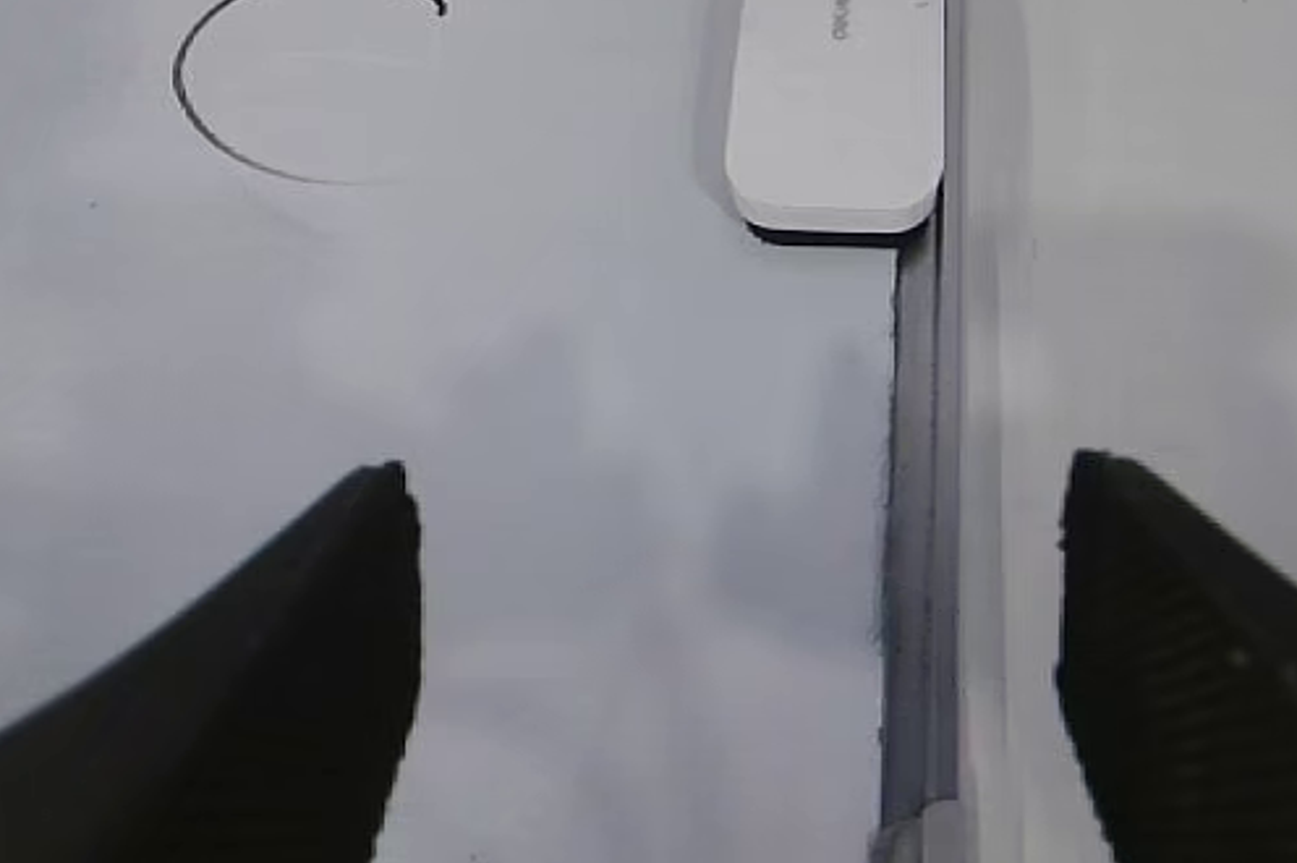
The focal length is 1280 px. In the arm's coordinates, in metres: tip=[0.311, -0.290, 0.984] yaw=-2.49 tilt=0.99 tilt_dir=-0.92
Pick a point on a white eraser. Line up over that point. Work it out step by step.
White eraser: at (835, 111)
Spot straight below the gripper: (717, 855)
Error right in the picture ≈ 0.036 m
Error up in the picture ≈ 0.201 m
Picture right, in the arm's axes = (cos(yaw), sin(yaw)) = (cos(-2.49), sin(-2.49)) = (-0.795, -0.606)
Picture up, in the arm's axes = (-sin(yaw), cos(yaw)) = (0.606, -0.795)
Move = error right · picture right + error up · picture up = 0.036 · (-0.795, -0.606) + 0.201 · (0.606, -0.795) = (0.093, -0.182) m
Goal = tip + move = (0.311, -0.290) + (0.093, -0.182) = (0.404, -0.472) m
Distance to move = √(0.093² + (-0.182)²) = 0.204 m
Lined up before moving (within 0.02 m)? 0.204 ≥ 0.02, so no
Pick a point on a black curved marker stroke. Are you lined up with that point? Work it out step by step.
Black curved marker stroke: at (179, 66)
Spot straight below the gripper: (717, 855)
Error right in the picture ≈ -0.177 m
Error up in the picture ≈ 0.247 m
Picture right, in the arm's axes = (cos(yaw), sin(yaw)) = (cos(-2.49), sin(-2.49)) = (-0.795, -0.606)
Picture up, in the arm's axes = (-sin(yaw), cos(yaw)) = (0.606, -0.795)
Move = error right · picture right + error up · picture up = -0.177 · (-0.795, -0.606) + 0.247 · (0.606, -0.795) = (0.290, -0.089) m
Goal = tip + move = (0.311, -0.290) + (0.290, -0.089) = (0.601, -0.379) m
Distance to move = √(0.290² + (-0.089)²) = 0.303 m
Lined up (within 0.02 m)? 0.303 ≥ 0.02, so no
